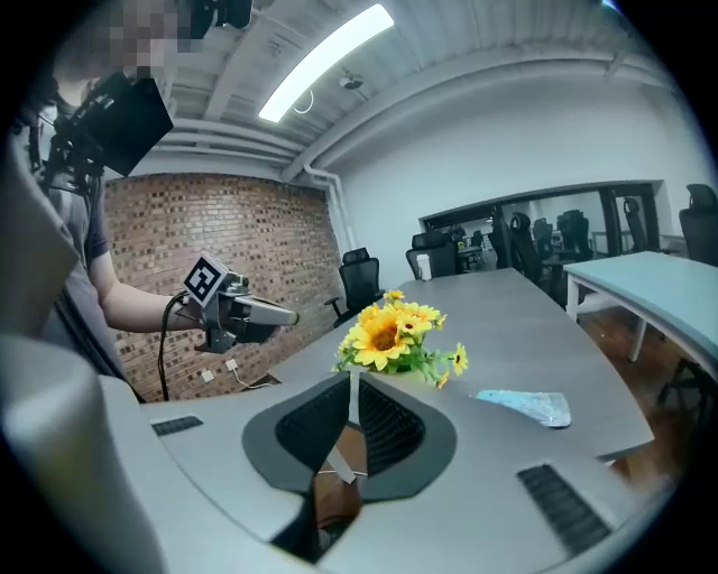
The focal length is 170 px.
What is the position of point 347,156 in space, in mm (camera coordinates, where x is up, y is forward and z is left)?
(1925, 2131, 162)

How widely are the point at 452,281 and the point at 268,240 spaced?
1878 millimetres

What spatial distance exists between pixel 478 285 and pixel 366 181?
207.4 centimetres

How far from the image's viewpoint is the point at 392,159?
1.86 meters

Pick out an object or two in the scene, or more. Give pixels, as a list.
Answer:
- sunflowers (386, 331)
- packet (523, 403)

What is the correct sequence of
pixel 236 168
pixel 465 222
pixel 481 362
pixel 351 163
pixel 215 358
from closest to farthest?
pixel 481 362, pixel 215 358, pixel 236 168, pixel 465 222, pixel 351 163

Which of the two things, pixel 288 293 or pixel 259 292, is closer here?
pixel 259 292

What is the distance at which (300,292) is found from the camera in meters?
2.05

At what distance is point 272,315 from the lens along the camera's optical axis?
244 mm

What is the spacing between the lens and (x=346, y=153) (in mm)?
2054

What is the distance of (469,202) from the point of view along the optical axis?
5.003 feet

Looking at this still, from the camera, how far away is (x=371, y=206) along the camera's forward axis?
2.20m

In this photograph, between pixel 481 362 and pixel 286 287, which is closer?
pixel 481 362

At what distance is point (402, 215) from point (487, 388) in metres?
2.10

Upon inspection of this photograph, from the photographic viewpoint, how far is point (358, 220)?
2.37m

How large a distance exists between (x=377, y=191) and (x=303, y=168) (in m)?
1.01

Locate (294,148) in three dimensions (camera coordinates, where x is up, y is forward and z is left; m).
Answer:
(1.610, 1.575, 0.743)

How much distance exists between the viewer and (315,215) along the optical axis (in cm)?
239.3
